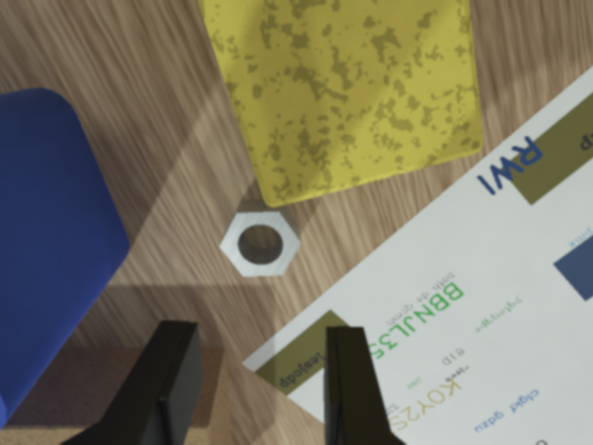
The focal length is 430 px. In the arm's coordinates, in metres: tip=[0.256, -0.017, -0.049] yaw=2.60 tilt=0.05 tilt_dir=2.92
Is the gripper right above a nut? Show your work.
Nut: at (256, 256)
Going straight down, the gripper lands at: (269, 271)
Offset right in the image ≈ -0.006 m
Offset up in the image ≈ 0.002 m
Image right, in the arm's axes = (cos(yaw), sin(yaw)) = (cos(2.60), sin(2.60)) = (-0.857, 0.516)
Image up, in the arm's axes = (-sin(yaw), cos(yaw)) = (-0.516, -0.857)
Move = offset right · image right + offset up · image up = -0.006 · (-0.857, 0.516) + 0.002 · (-0.516, -0.857) = (0.004, -0.005) m
New position = tip + move = (0.256, -0.017) + (0.004, -0.005) = (0.260, -0.022) m
Length of the move = √(0.004² + (-0.005)²) = 0.006 m
Lined up (within 0.02 m)? 0.006 < 0.02, so yes
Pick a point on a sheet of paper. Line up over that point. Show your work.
Sheet of paper: at (538, 276)
Going straight down, the gripper lands at: (269, 271)
Offset right in the image ≈ 0.111 m
Offset up in the image ≈ -0.009 m
Image right, in the arm's axes = (cos(yaw), sin(yaw)) = (cos(2.60), sin(2.60)) = (-0.857, 0.516)
Image up, in the arm's axes = (-sin(yaw), cos(yaw)) = (-0.516, -0.857)
Move = offset right · image right + offset up · image up = 0.111 · (-0.857, 0.516) + (-0.009) · (-0.516, -0.857) = (-0.090, 0.065) m
New position = tip + move = (0.256, -0.017) + (-0.090, 0.065) = (0.166, 0.048) m
Length of the move = √((-0.090)² + 0.065²) = 0.111 m
Lined up before the move (within 0.02 m)? 0.111 ≥ 0.02, so no
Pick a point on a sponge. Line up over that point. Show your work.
Sponge: at (346, 88)
Going straight down, the gripper lands at: (269, 271)
Offset right in the image ≈ 0.021 m
Offset up in the image ≈ 0.068 m
Image right, in the arm's axes = (cos(yaw), sin(yaw)) = (cos(2.60), sin(2.60)) = (-0.857, 0.516)
Image up, in the arm's axes = (-sin(yaw), cos(yaw)) = (-0.516, -0.857)
Move = offset right · image right + offset up · image up = 0.021 · (-0.857, 0.516) + 0.068 · (-0.516, -0.857) = (-0.053, -0.047) m
New position = tip + move = (0.256, -0.017) + (-0.053, -0.047) = (0.203, -0.064) m
Length of the move = √((-0.053)² + (-0.047)²) = 0.071 m
Lined up before the move (within 0.02 m)? 0.071 ≥ 0.02, so no
